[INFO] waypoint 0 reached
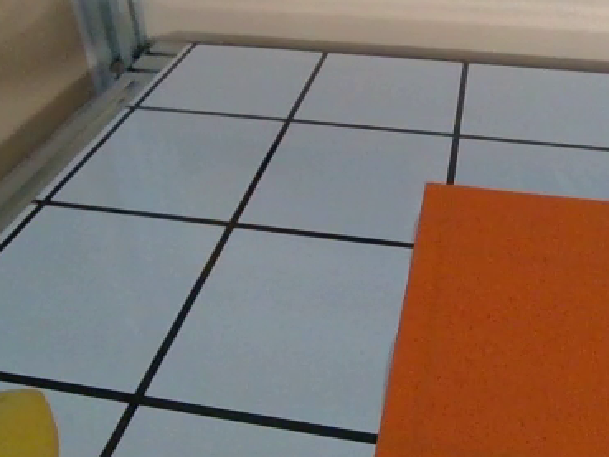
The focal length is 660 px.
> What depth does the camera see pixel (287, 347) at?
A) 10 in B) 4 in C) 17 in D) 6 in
A) 10 in
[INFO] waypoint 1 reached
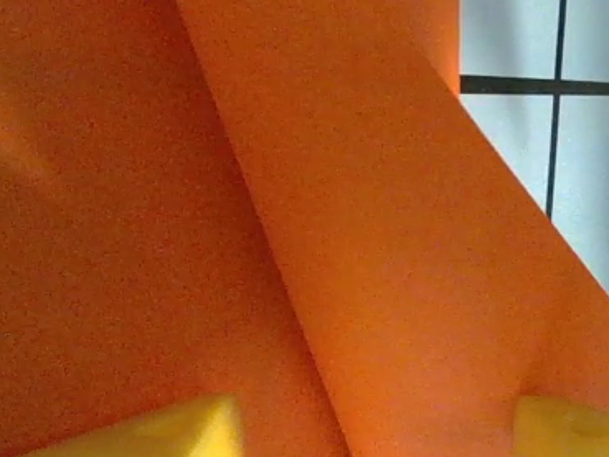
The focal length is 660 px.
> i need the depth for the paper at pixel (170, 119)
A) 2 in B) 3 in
B) 3 in
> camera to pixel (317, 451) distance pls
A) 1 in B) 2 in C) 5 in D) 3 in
C) 5 in
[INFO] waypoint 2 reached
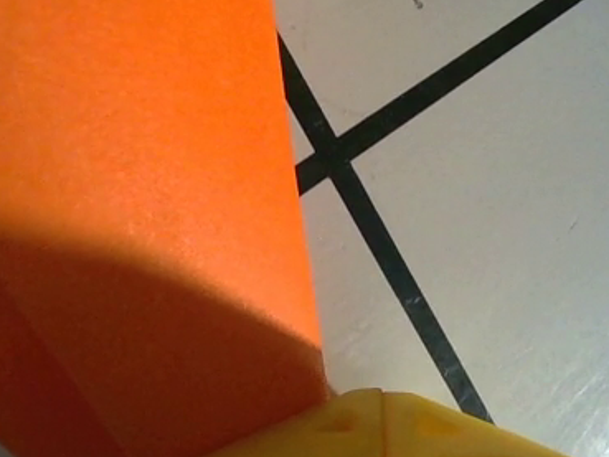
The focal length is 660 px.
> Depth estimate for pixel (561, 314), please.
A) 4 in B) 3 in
A) 4 in
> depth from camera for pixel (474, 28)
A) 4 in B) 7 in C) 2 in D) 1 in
A) 4 in
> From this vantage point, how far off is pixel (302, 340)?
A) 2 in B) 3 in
B) 3 in
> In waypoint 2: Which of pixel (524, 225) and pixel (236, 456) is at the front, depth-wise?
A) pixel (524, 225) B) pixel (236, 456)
B) pixel (236, 456)
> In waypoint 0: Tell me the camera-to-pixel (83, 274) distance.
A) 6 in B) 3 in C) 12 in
C) 12 in
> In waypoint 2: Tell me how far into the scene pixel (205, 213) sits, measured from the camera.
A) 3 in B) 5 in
A) 3 in
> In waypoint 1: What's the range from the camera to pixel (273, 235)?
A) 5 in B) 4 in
B) 4 in
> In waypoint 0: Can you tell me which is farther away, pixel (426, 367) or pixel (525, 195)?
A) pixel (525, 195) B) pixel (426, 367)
A) pixel (525, 195)
